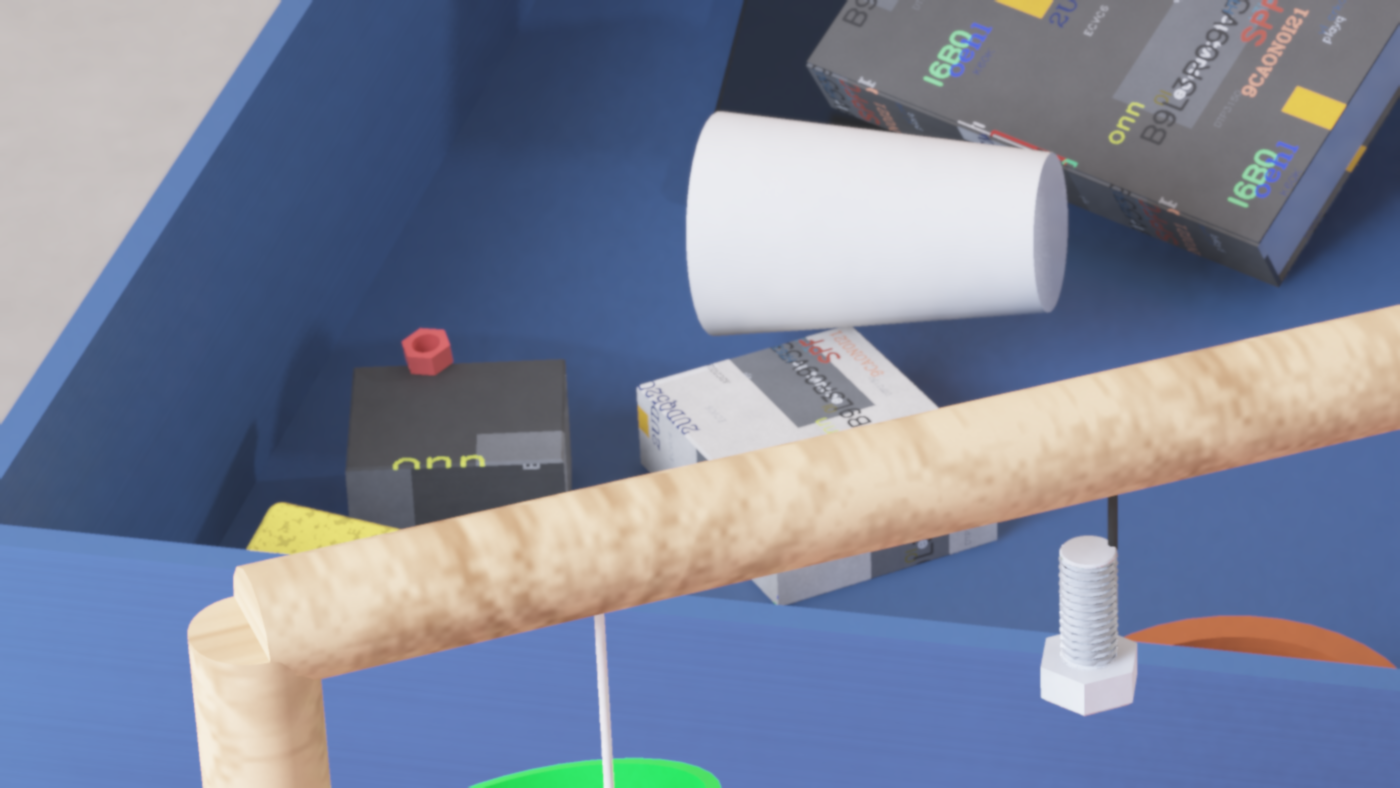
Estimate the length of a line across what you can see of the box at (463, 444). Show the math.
True size ~ 6.4 cm
Opposite edges: (347, 449), (569, 440)
Size in pixels = sqrt((569 - 347)**2 + (449 - 440)**2) = 222 px
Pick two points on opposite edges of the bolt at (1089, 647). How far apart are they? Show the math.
True size ~ 3.7 cm
Opposite edges: (1089, 536), (1089, 714)
Size in pixels = 714 - 536 = 178 px
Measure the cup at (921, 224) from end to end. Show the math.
True size ~ 11.4 cm
Opposite edges: (687, 224), (1067, 224)
Size in pixels = 1067 - 687 = 380 px
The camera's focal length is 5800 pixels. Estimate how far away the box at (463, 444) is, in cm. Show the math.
Depth = focal length * true size / size in pixels = 5800 * 6.4 / 222 = 167.2 cm
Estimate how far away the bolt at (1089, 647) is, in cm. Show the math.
Depth = focal length * true size / size in pixels = 5800 * 3.7 / 178 = 120.6 cm
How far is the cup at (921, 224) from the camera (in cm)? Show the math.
Depth = focal length * true size / size in pixels = 5800 * 11.4 / 380 = 174.0 cm
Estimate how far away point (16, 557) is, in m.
1.483
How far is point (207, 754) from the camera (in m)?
1.123
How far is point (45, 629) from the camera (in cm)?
149.3
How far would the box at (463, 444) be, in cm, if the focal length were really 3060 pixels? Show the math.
Depth = focal length * true size / size in pixels = 3060 * 6.4 / 222 = 88.2 cm
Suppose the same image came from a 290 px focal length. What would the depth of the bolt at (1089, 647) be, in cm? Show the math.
Depth = focal length * true size / size in pixels = 290 * 3.7 / 178 = 6.0 cm
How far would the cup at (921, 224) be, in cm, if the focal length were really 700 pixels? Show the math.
Depth = focal length * true size / size in pixels = 700 * 11.4 / 380 = 21.0 cm
